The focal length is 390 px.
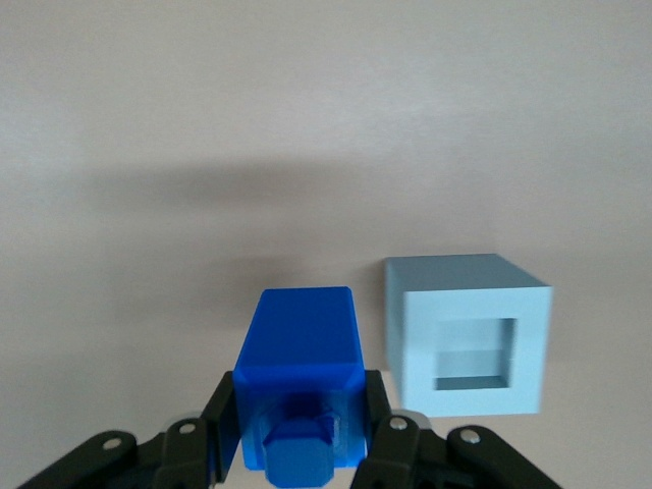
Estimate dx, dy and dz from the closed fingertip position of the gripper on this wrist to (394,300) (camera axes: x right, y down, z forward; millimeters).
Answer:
(56, -14, 128)

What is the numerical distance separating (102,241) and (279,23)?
21.5cm

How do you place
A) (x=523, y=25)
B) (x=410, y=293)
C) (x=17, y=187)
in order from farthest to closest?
(x=17, y=187) → (x=523, y=25) → (x=410, y=293)

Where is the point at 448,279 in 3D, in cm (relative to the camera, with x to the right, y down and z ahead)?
(7.9, 2.3, 26.2)

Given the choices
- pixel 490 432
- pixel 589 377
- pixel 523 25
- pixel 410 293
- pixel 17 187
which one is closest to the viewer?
pixel 490 432

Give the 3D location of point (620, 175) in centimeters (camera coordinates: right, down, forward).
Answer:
(22.6, -5.4, 30.2)

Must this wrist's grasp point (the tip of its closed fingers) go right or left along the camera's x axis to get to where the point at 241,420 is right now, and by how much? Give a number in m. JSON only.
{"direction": "left", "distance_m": 0.020}

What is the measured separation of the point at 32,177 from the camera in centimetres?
29.8

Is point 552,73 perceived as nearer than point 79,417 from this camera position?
Yes

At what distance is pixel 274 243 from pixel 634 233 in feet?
0.95

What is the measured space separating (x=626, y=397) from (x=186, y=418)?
0.40 metres

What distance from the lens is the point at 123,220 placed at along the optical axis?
1.007ft

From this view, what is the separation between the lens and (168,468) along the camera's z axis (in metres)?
0.09

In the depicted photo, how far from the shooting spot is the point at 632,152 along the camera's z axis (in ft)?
0.98

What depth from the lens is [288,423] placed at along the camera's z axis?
0.404ft

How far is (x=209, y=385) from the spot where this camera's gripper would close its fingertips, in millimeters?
220

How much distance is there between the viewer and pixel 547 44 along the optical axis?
28.0cm

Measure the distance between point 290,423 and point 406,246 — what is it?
0.21 meters

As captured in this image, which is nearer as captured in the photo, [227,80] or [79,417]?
[227,80]

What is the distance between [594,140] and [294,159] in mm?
228

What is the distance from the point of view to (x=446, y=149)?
297mm

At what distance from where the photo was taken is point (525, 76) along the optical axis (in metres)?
0.28

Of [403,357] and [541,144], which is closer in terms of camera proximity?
[403,357]

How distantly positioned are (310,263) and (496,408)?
6.60 inches

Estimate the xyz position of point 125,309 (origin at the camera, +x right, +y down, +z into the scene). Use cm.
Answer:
(-17.0, 5.3, 32.4)

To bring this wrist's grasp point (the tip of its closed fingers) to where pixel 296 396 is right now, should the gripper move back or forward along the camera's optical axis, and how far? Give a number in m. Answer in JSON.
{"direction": "back", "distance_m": 0.026}

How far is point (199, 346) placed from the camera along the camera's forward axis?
0.33 m
